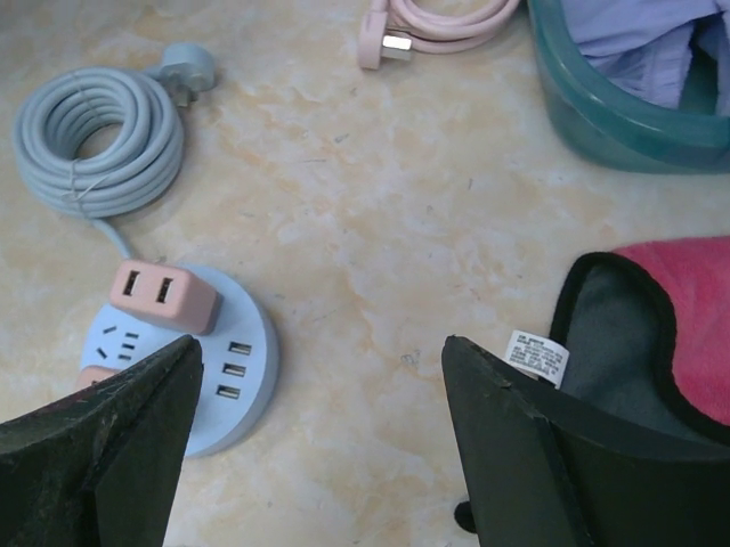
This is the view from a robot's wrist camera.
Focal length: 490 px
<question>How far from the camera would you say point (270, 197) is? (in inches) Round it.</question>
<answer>13 in.</answer>
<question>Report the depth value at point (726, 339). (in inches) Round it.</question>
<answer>10 in.</answer>
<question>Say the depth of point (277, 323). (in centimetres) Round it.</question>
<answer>30 cm.</answer>
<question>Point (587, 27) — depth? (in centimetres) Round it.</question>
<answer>30 cm.</answer>
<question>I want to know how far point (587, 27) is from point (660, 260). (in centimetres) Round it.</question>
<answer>15 cm.</answer>
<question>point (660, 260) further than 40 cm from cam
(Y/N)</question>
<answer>N.</answer>
